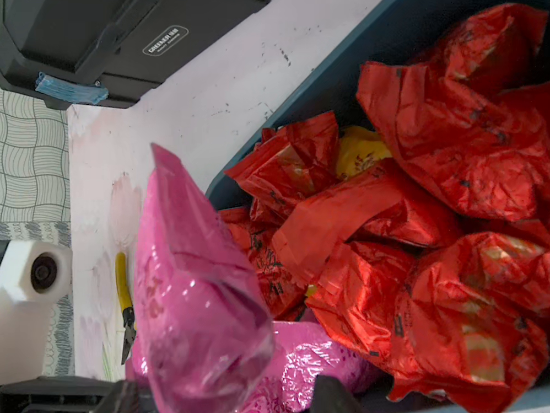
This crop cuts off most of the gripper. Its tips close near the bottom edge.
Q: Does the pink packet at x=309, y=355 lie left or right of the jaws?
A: right
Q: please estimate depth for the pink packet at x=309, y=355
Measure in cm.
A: 22.1 centimeters
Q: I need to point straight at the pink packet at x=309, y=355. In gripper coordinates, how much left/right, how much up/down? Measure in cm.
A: right 5.1 centimeters / down 9.5 centimeters
